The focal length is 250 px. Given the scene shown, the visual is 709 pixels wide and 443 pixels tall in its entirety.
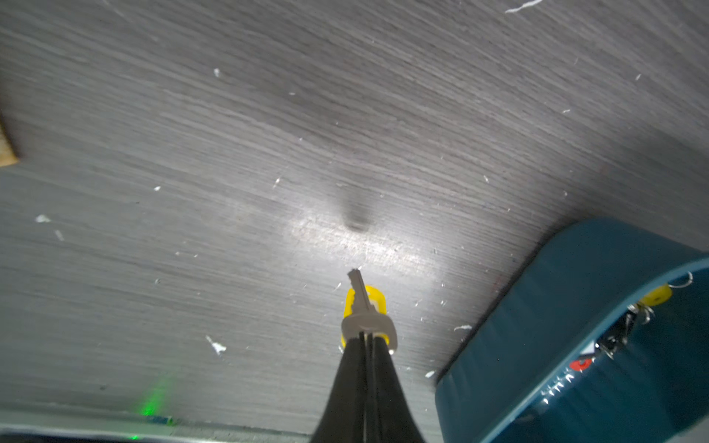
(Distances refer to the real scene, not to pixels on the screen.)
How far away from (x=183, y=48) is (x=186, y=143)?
42 mm

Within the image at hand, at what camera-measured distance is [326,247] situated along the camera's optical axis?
170 mm

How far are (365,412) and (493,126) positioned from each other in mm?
149

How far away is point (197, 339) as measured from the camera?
0.635 ft

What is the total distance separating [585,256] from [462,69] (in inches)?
5.11

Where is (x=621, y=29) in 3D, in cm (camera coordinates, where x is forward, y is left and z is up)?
(13.2, -14.1, 9.3)

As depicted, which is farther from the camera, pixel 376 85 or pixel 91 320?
pixel 91 320

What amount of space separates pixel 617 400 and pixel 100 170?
41.6 centimetres

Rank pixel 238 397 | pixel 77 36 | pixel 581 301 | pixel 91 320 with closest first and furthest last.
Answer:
pixel 77 36 < pixel 581 301 < pixel 91 320 < pixel 238 397

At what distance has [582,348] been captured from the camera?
0.135 m

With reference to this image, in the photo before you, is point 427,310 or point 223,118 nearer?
point 223,118

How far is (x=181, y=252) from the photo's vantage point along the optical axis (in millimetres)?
162

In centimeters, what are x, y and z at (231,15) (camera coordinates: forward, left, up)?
(11.5, 5.9, 8.6)

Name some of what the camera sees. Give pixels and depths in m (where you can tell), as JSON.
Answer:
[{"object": "dark grey wood-grain tabletop", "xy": [229, 153], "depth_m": 0.139}, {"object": "yellow plastic tag", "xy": [379, 297]}]

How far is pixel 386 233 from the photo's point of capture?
169 millimetres

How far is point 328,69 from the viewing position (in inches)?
5.01

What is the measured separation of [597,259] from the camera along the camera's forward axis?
14.5 cm

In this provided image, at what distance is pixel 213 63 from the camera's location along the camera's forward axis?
0.399 ft
